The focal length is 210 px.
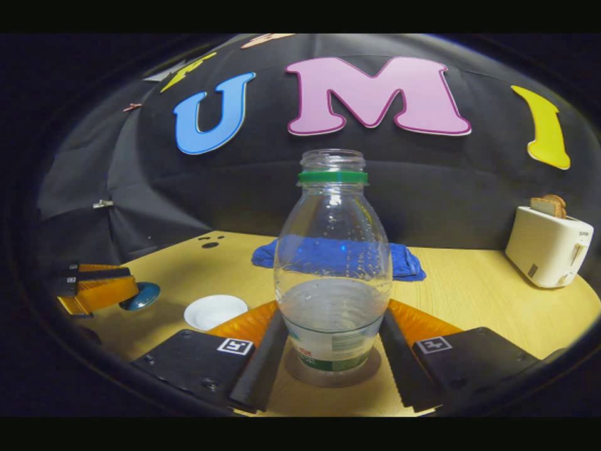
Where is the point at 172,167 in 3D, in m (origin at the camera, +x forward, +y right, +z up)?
(0.547, -0.448, 0.222)

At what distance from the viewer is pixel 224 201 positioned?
1.859 ft

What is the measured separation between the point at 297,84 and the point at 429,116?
0.316m

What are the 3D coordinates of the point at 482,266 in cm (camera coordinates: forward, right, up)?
(30.0, 40.9, -10.6)

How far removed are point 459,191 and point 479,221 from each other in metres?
0.114

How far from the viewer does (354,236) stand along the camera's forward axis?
0.295ft

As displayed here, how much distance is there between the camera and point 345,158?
0.301ft

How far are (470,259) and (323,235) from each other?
19.06 inches

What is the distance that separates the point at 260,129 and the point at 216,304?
1.491 feet

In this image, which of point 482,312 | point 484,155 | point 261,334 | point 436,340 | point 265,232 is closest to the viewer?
point 436,340

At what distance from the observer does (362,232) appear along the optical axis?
91 millimetres

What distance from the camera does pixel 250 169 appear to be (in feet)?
1.671

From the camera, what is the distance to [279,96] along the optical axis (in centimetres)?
39.4

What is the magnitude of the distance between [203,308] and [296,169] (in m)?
0.394

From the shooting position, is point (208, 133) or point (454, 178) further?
point (208, 133)

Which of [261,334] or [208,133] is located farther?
[208,133]

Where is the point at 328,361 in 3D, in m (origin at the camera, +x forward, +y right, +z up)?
(0.104, 0.014, -0.104)

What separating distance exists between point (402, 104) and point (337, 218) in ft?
1.344

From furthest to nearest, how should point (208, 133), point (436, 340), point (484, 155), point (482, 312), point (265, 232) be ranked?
point (265, 232) → point (208, 133) → point (484, 155) → point (482, 312) → point (436, 340)

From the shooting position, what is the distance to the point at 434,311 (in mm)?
220

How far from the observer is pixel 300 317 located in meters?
0.096

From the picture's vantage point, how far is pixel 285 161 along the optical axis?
47.2 cm
